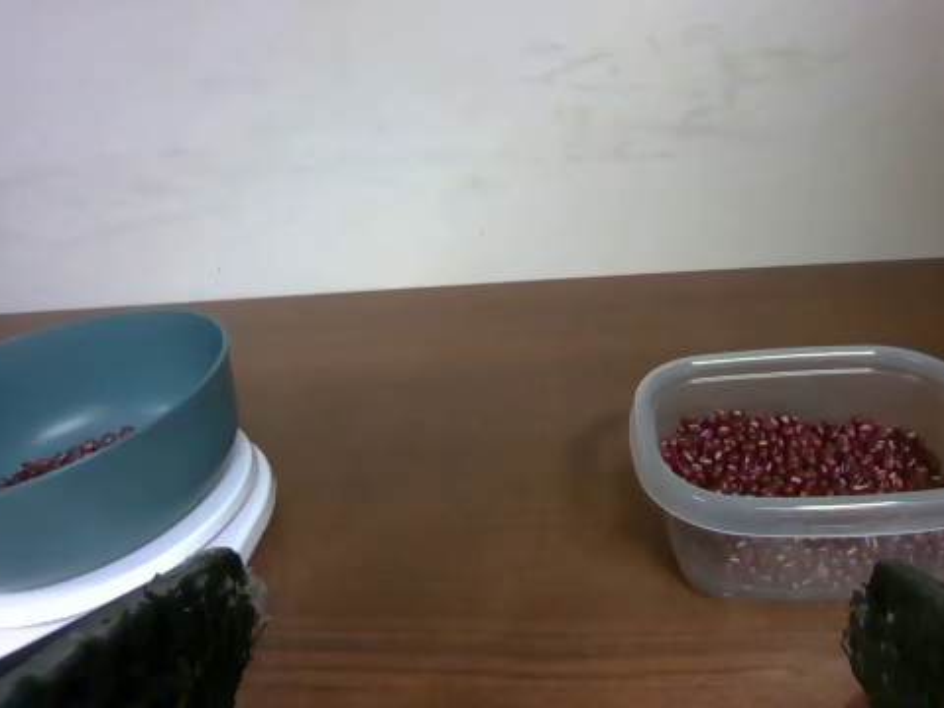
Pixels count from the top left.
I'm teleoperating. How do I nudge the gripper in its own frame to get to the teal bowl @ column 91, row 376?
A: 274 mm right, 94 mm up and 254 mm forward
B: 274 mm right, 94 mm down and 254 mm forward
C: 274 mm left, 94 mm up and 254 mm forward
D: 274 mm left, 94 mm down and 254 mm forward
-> D: 274 mm left, 94 mm down and 254 mm forward
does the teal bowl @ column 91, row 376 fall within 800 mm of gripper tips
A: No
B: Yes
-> B: Yes
